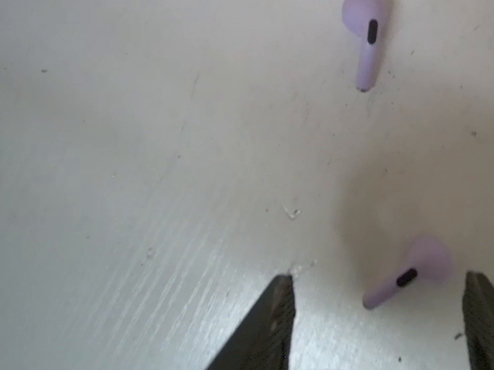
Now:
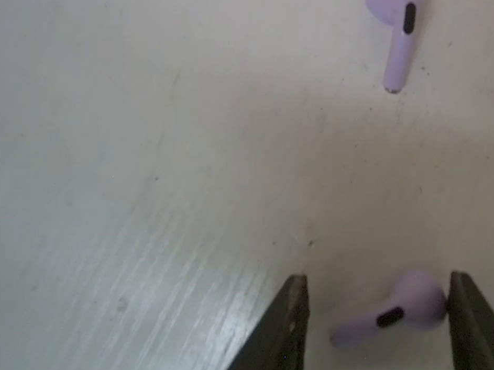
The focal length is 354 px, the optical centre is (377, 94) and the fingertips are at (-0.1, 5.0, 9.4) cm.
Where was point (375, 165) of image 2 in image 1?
[349, 150]
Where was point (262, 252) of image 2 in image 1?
[257, 217]
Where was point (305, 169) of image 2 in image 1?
[292, 152]
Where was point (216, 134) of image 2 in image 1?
[225, 123]
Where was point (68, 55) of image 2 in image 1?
[117, 61]
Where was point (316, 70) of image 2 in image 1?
[302, 73]
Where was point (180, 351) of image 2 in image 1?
[193, 293]
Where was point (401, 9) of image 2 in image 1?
[365, 25]
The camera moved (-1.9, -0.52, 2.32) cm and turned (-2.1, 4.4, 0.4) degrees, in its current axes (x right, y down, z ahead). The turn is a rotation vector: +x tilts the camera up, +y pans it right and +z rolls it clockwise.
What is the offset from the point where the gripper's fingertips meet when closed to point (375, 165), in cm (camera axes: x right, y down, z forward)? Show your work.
In image 1: (349, 150)
Lens distortion: small
With the camera's turn undone = (349, 150) rotated by (2.1, -4.4, -0.4) degrees = (322, 137)
Disparity in x = 322 - 375 = -53 px
Pixels from centre = 322 - 377 = -55 px
Depth = (focal length * move right - pixels from centre * move ahead) / disparity = (354 * (-1.9) - (-55) * 2.32) / (-53) = (-672.6 - (-127.6)) / (-53) = -545 / (-53) = 10.3 cm
Right of the camera: about -0.1 cm
Down from the camera: about 1.9 cm
From the fingertips = (right, down, depth) - fingertips = (-0.1, 1.9, 10.3) - (-0.1, 5.0, 9.4) = (0.0, -3.1, 0.9) cm
Between the fingers? no
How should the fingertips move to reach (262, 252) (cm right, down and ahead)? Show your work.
In image 1: (257, 217)
Lens distortion: small
With the camera's turn undone = (257, 217) rotated by (2.1, -4.4, -0.4) degrees = (228, 207)
Disparity in y = 207 - 252 = -45 px
Pixels from centre = 207 - 94 = 113 px
Depth = (focal length * move down - pixels from centre * move ahead) / disparity = (354 * (-0.52) - 113 * 2.32) / (-45) = (-184.08 - 262.16) / (-45) = -446.24 / (-45) = 9.9 cm
Right of the camera: about -3.3 cm
Down from the camera: about 4.2 cm
From the fingertips = (right, down, depth) - fingertips = (-3.3, 4.2, 9.9) - (-0.1, 5.0, 9.4) = (-3.2, -0.8, 0.5) cm
Between the fingers? maybe
